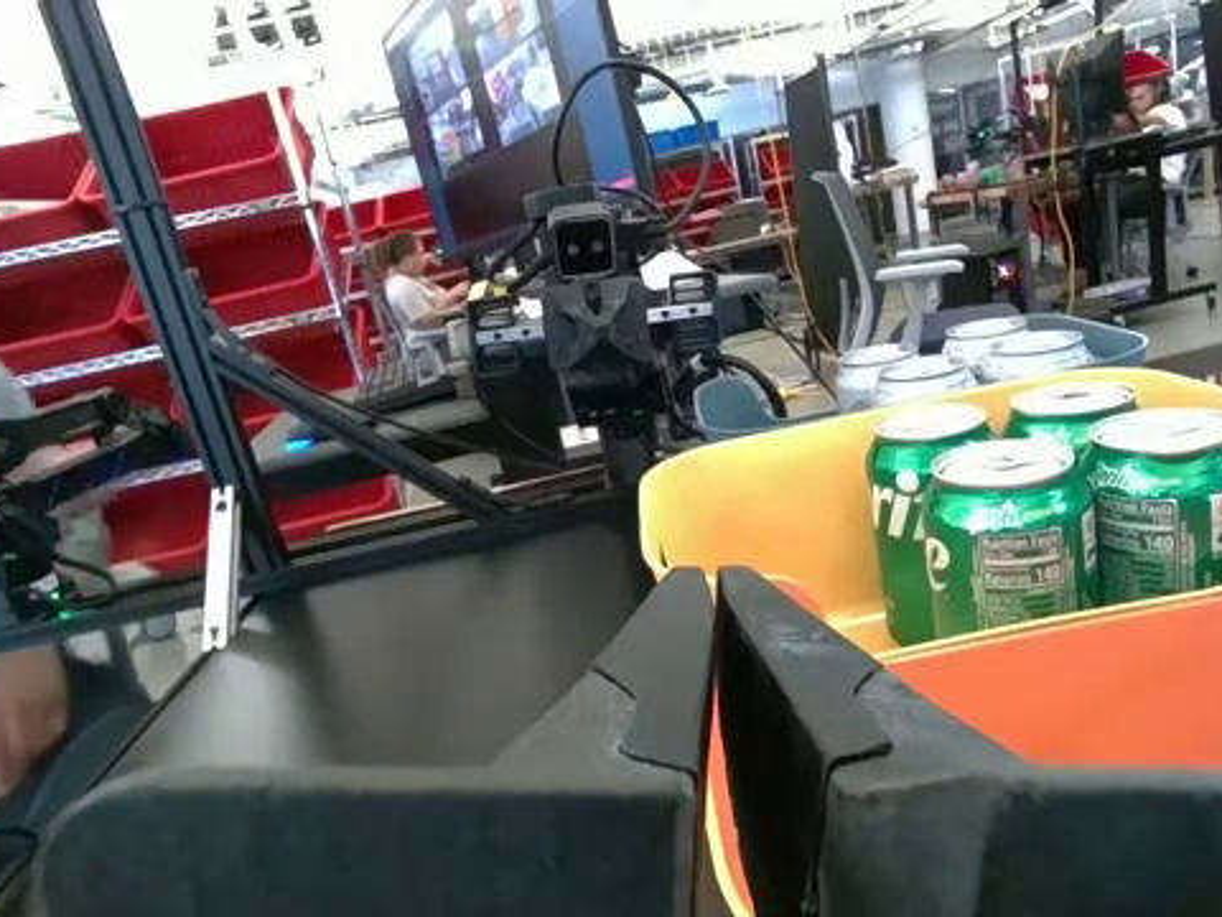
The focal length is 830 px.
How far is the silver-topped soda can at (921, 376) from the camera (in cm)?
48.3
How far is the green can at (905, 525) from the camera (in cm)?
41.7
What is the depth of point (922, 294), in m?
2.550
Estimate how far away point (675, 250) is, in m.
0.656
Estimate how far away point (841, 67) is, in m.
5.008
